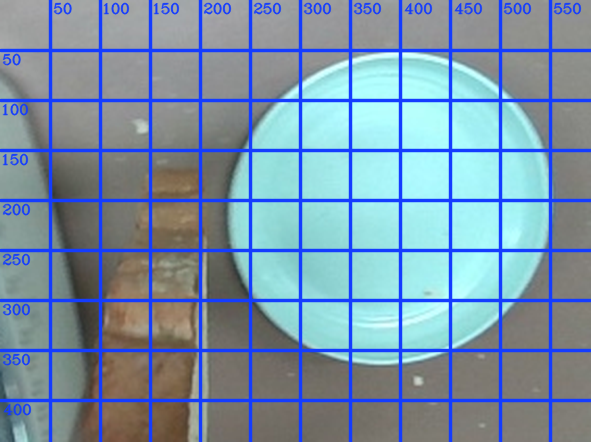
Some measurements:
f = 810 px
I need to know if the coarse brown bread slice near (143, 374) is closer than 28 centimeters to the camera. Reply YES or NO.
YES
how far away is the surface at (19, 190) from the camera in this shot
about 41.7 centimeters
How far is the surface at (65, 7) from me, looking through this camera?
about 47.5 centimeters
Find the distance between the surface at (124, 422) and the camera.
about 12.7 centimeters
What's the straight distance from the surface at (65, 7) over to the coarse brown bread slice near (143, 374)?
about 39.6 centimeters
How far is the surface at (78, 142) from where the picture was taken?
about 49.5 centimeters
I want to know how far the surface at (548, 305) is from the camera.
about 56.4 centimeters
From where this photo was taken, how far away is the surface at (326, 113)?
about 50.2 centimeters
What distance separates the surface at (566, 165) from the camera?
about 54.2 centimeters
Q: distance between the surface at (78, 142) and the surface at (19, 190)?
about 8.5 centimeters
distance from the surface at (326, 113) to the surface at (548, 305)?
about 20.2 centimeters
